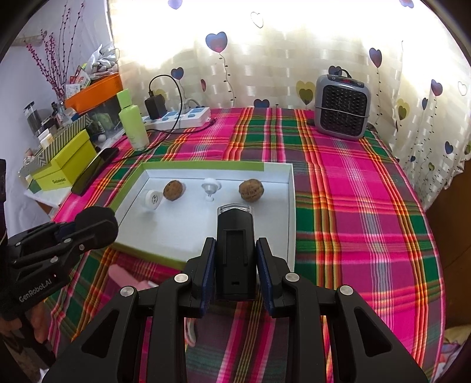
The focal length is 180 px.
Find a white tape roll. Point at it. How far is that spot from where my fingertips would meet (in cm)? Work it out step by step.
Where the fingertips would meet: pixel (235, 247), depth ≈ 12.9 cm
White tape roll: pixel (153, 200), depth ≈ 23.9 cm
Forward = object depth - fingertip depth = 23.9 - 12.9 = 11.0 cm
Right of the fingertips ≈ -11.5 cm
Down from the fingertips ≈ -3.2 cm
Total distance = √(forward² + right² + down²) = √(11.0² + (-11.5)² + (-3.2)²) = 16.2 cm
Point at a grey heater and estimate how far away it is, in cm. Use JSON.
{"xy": [341, 108], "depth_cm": 27.6}
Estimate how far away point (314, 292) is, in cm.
6.5
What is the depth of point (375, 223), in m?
0.186
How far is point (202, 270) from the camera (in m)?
0.084
